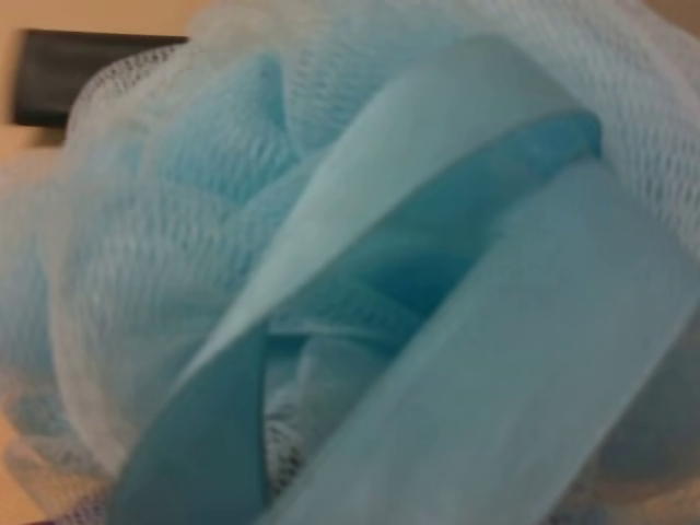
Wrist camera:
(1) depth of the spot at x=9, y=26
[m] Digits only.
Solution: 0.525
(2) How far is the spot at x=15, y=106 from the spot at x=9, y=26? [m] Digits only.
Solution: 0.093
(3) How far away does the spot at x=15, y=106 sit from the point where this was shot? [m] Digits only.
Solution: 0.477
